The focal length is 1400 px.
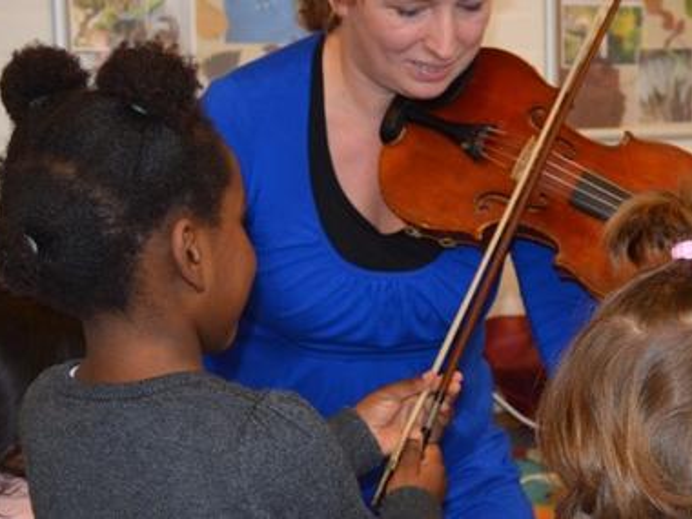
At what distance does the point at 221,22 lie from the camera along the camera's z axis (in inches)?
117

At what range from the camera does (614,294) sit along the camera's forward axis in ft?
4.42

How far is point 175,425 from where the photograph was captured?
1175mm

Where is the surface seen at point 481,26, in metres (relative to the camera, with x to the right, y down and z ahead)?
(0.16, -0.28, 1.67)

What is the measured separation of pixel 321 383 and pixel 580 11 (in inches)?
73.4

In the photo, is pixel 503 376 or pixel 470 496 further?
pixel 503 376

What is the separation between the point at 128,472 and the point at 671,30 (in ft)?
8.67

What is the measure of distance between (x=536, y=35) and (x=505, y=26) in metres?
0.09

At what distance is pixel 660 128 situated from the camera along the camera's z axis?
350 cm

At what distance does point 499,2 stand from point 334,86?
159cm

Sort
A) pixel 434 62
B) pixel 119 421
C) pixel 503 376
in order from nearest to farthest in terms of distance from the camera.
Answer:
pixel 119 421, pixel 434 62, pixel 503 376

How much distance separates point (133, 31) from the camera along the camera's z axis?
9.49 feet

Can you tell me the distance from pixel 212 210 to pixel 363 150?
1.68ft

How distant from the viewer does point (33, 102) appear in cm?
133

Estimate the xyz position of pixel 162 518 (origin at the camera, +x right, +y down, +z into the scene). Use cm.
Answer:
(-15, 21, 117)

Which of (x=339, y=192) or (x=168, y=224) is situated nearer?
(x=168, y=224)

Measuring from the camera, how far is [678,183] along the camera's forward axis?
1788 millimetres

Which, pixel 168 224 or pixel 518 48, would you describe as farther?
pixel 518 48

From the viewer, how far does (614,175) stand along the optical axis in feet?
6.02

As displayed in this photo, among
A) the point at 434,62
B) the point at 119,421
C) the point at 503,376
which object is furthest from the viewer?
the point at 503,376

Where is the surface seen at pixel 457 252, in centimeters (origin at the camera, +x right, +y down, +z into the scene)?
(14, -1, 175)

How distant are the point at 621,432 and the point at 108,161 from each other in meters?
0.51

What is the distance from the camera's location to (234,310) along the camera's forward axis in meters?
1.33
